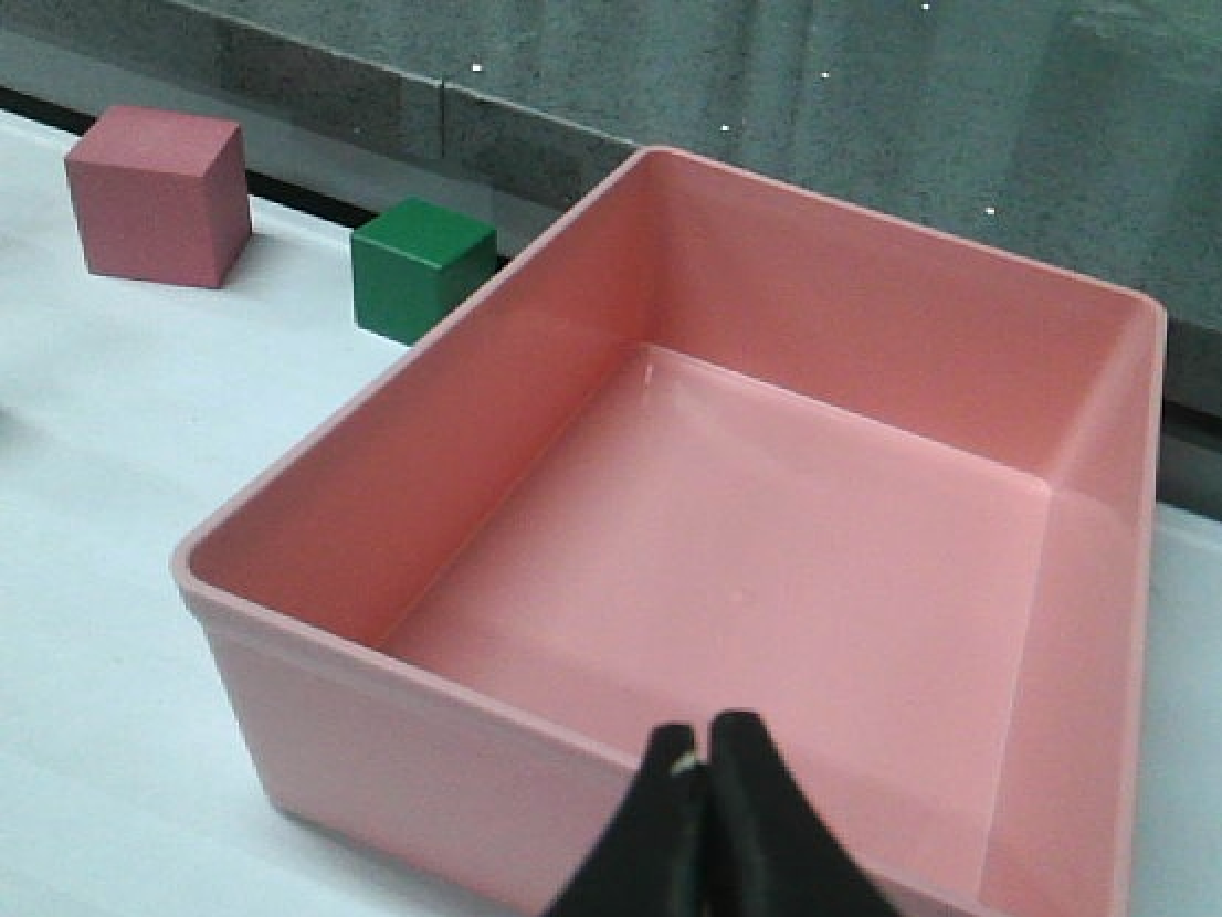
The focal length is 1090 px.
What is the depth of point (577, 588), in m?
0.412
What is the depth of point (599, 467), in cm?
46.8
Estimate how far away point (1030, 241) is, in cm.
50.5
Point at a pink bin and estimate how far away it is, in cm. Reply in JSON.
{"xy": [767, 447], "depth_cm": 49.9}
